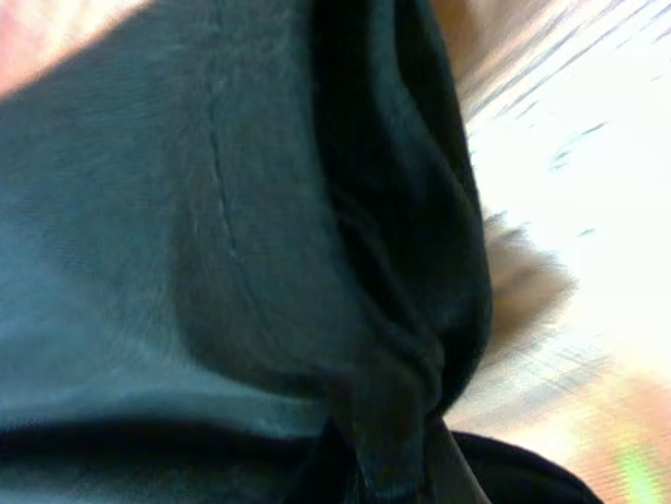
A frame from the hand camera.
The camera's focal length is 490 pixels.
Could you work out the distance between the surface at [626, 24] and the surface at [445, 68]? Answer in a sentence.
The real-world distance between the surface at [626, 24] and the surface at [445, 68] is approximately 1.1 inches.

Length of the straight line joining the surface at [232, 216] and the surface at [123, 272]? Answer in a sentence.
Measured in 3D, the distance from the surface at [232, 216] to the surface at [123, 272] is 1.6 inches.

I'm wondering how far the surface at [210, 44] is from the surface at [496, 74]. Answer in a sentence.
Between the surface at [496, 74] and the surface at [210, 44], the distance is 1.9 inches.

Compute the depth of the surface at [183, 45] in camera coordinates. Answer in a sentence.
The surface at [183, 45] has a depth from the camera of 3.4 inches.

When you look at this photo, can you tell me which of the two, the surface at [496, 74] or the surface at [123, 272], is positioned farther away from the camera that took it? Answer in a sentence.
Comparing the surface at [496, 74] with the surface at [123, 272], the object at greater depth is the surface at [123, 272].

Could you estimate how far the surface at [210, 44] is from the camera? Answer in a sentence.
The surface at [210, 44] lies at roughly 3.4 inches from the camera.

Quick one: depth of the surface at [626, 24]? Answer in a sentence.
Judging by eye, the surface at [626, 24] is 2.8 inches from the camera.

